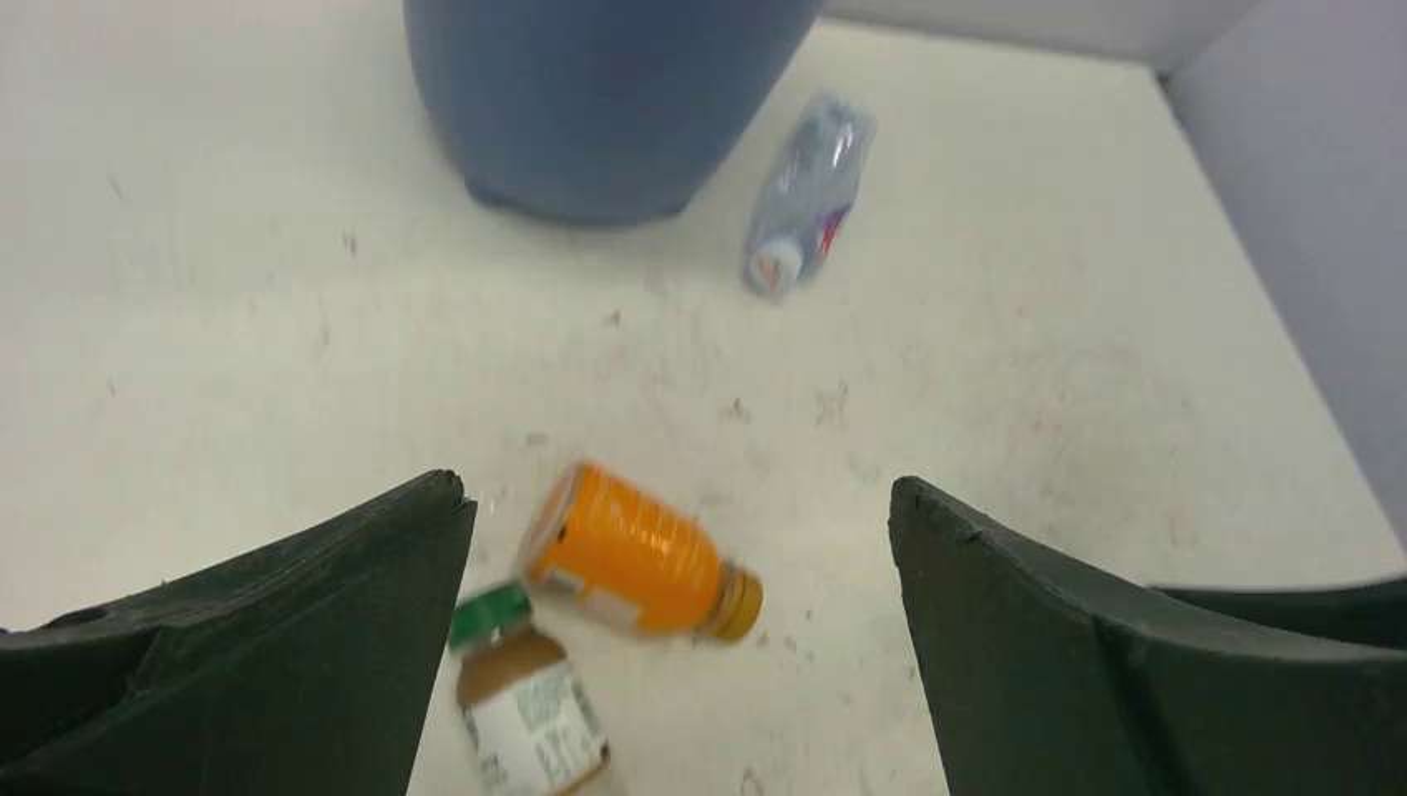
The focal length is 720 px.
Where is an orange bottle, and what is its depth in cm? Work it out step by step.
Pixel: (618, 551)
Edges: (614, 623), (677, 514)
Size in the image = sqrt((677 - 614)^2 + (623 - 514)^2) = 126 px
Real size ≈ 6.0 cm
Depth = focal length * real size / size in the image = 720 * 6.0 / 126 = 34.3 cm
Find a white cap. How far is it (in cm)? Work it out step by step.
Pixel: (774, 264)
Edges: (755, 287), (797, 245)
Size in the image = sqrt((797 - 755)^2 + (287 - 245)^2) = 59 px
Real size ≈ 3.8 cm
Depth = focal length * real size / size in the image = 720 * 3.8 / 59 = 46.4 cm
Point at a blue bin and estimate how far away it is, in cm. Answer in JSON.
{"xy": [593, 95], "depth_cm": 33.1}
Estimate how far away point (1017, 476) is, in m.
0.501
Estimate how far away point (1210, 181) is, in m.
0.774
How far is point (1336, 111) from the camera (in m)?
0.669
